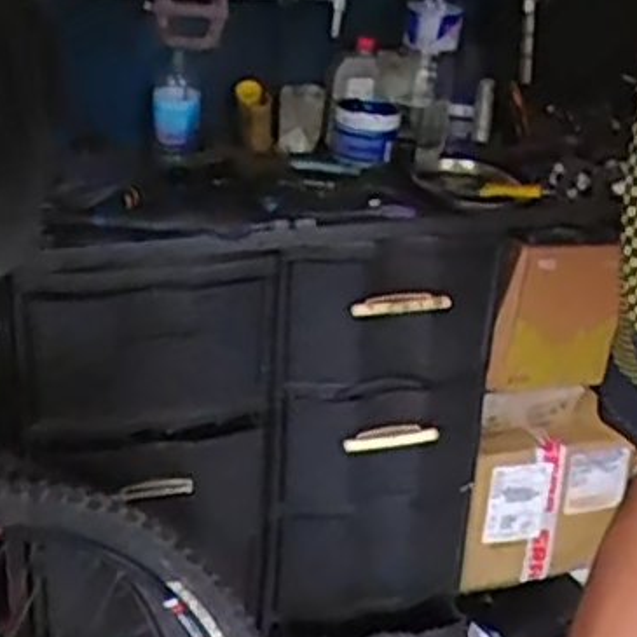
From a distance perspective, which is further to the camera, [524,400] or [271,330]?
[524,400]

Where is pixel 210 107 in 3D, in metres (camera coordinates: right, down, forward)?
(-0.168, -0.330, 1.513)

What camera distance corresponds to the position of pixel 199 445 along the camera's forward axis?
1.329 m

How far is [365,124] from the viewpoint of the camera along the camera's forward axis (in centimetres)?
154.0

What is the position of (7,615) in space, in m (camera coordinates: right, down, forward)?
(-0.375, 0.359, 1.190)

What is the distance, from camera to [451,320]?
1395 millimetres

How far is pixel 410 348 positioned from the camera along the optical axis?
4.594 feet

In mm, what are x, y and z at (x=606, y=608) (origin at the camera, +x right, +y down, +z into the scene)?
(143, 144, 521)

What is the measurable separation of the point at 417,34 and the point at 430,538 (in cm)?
76.9

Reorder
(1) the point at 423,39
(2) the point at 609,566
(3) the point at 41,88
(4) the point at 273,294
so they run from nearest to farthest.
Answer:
(3) the point at 41,88 < (2) the point at 609,566 < (4) the point at 273,294 < (1) the point at 423,39

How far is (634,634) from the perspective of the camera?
0.514 m

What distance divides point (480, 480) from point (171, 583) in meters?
0.582

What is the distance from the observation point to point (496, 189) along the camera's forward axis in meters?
1.445

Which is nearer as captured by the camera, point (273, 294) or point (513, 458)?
point (273, 294)

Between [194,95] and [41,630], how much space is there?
0.795 meters

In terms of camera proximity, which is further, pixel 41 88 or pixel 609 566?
pixel 609 566

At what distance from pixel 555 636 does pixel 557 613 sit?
1.46 inches

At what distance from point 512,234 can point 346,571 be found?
55.1 cm

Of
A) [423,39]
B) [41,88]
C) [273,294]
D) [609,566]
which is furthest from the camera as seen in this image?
[423,39]

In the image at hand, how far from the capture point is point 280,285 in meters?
1.290

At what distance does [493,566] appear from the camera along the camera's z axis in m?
1.694

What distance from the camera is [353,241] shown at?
4.267 feet

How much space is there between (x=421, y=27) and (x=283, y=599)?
0.873 meters
